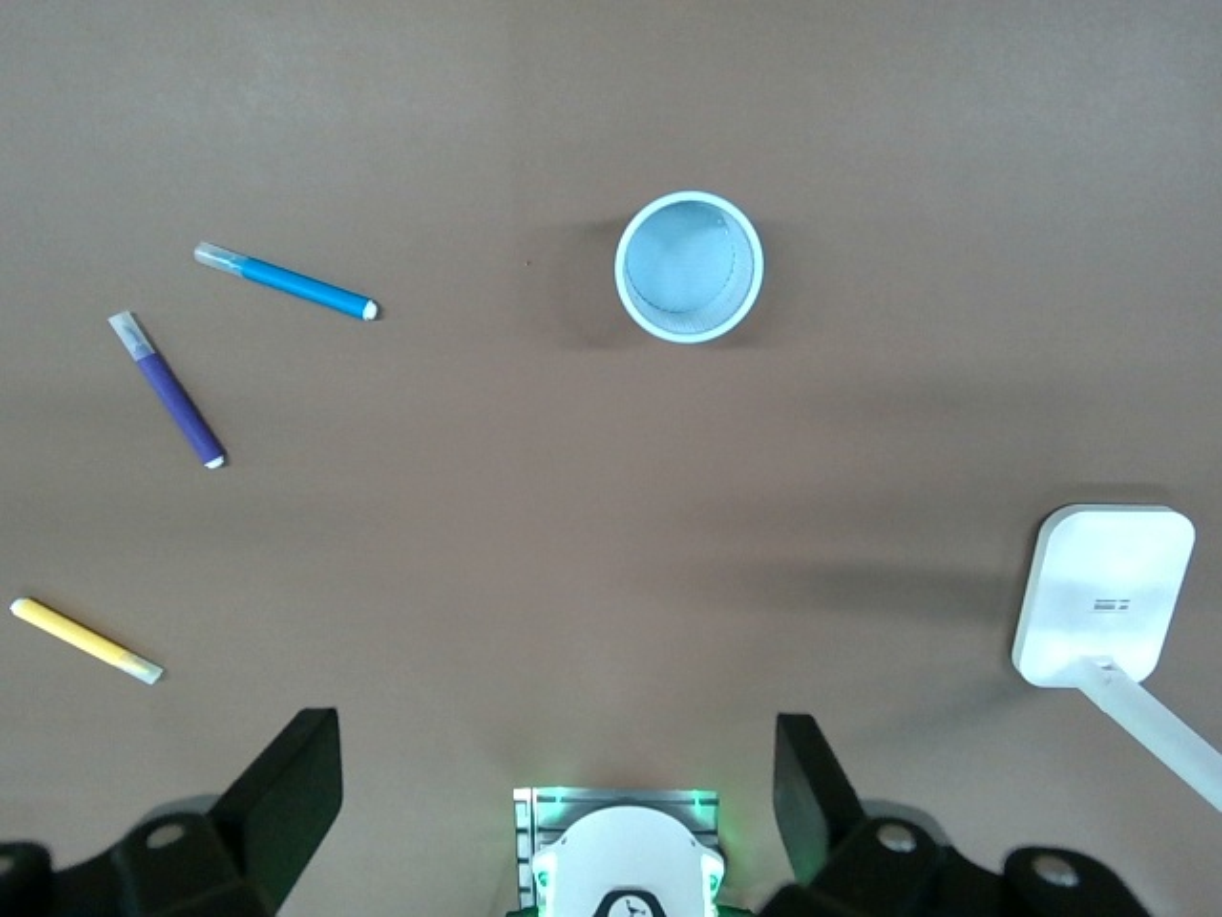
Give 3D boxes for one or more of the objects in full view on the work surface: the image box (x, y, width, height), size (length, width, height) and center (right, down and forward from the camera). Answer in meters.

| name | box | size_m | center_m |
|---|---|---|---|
| light blue cup | [615, 191, 149, 153] | [0.090, 0.089, 0.083] | [0.049, -0.131, 0.501] |

